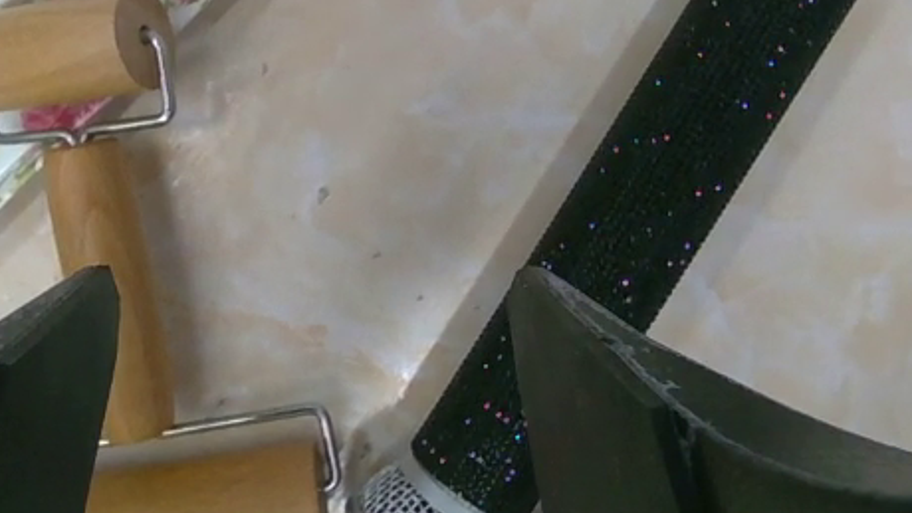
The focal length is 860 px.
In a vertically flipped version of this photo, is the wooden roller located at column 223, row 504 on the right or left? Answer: left
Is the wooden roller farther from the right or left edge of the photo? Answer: right
